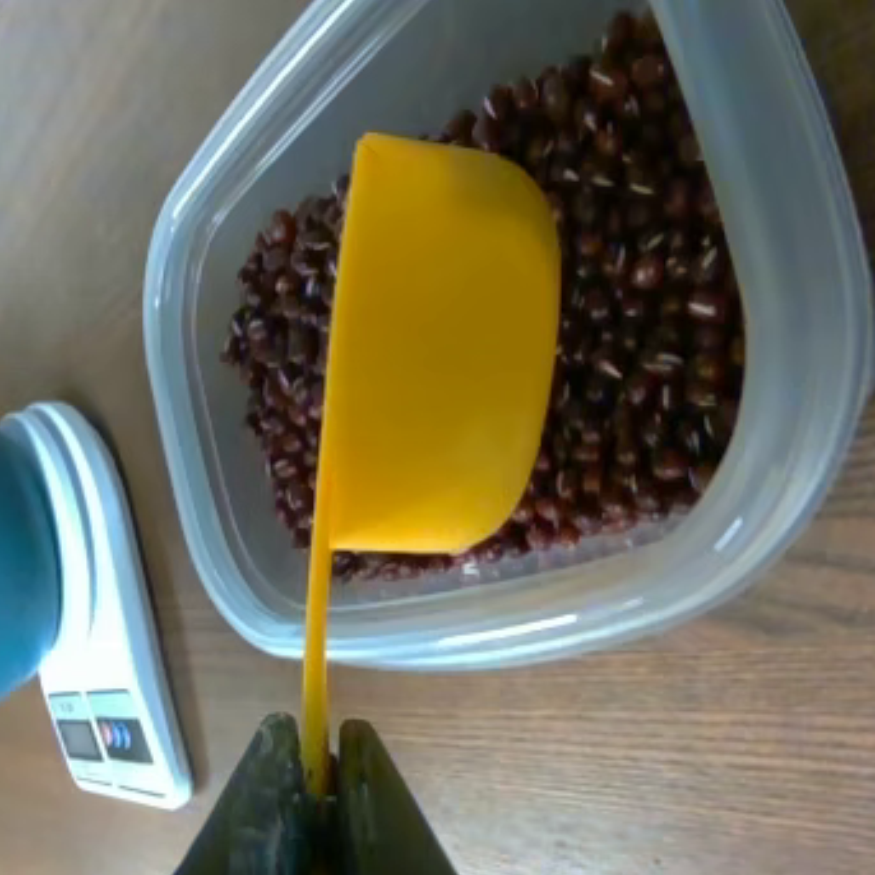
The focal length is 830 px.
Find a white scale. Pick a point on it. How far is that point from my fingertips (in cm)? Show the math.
Where the fingertips would meet: pixel (327, 759), depth ≈ 9.5 cm
White scale: pixel (100, 672), depth ≈ 42.8 cm
Ahead = object depth - fingertip depth = 42.8 - 9.5 = 33.3 cm
Right of the fingertips ≈ -11.8 cm
Down from the fingertips ≈ 7.8 cm
Straight-line distance = √(ahead² + right² + down²) = √(33.3² + (-11.8)² + 7.8²) = 36.2 cm
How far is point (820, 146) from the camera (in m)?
0.092
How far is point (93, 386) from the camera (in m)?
0.453
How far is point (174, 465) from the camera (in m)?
0.214
